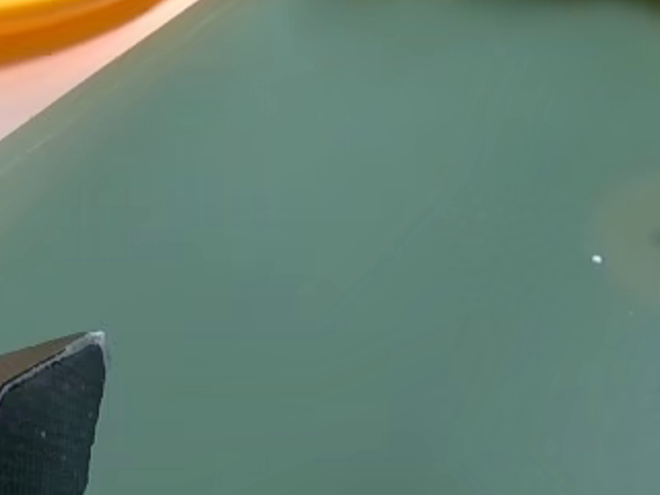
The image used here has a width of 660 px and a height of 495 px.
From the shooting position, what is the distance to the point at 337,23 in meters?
0.25

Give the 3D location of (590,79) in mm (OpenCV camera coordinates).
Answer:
(74, -48, 235)

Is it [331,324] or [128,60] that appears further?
[128,60]

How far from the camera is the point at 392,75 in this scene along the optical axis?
23.5cm

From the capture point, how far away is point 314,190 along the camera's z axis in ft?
0.67

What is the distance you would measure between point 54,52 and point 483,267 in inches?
5.78

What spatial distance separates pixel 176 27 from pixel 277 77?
41 mm

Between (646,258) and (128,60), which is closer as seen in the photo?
(646,258)

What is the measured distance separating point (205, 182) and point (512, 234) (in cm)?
7.6

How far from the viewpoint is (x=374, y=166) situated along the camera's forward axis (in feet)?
0.69

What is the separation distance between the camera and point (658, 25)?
0.25m

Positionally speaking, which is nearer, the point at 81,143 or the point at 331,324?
the point at 331,324

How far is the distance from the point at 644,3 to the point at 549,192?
0.10 m

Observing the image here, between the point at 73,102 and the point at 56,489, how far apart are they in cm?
16.3

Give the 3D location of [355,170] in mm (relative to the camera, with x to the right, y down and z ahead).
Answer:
(6, -19, 208)

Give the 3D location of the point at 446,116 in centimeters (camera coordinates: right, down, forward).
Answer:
(3.1, -3.5, 22.3)

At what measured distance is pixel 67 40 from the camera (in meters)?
0.25

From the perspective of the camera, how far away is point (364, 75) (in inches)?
9.27

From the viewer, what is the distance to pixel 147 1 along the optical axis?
26.3 cm

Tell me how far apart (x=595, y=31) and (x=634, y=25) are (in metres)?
0.01

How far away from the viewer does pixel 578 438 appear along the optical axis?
156 millimetres
